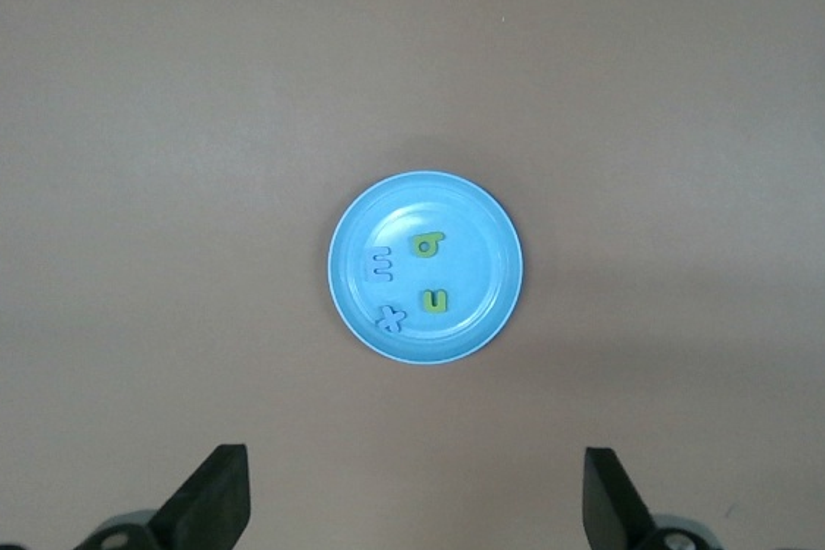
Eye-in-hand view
gripper advance to level with the blue plate at (425, 251)	44.5cm
fingers-to-blue plate at (425, 251) vertical offset, tool frame	3.7cm up
